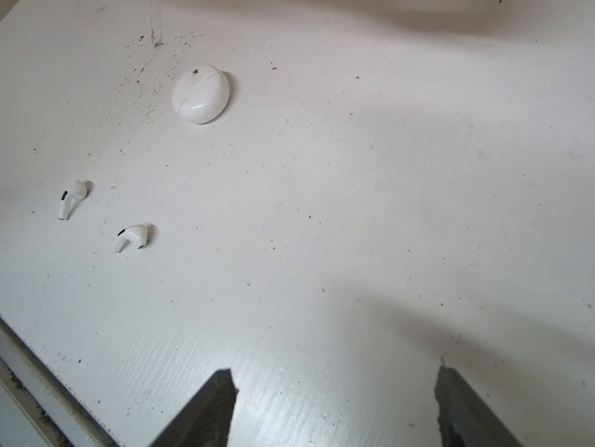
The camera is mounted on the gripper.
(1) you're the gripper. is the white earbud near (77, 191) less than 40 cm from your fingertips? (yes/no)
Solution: yes
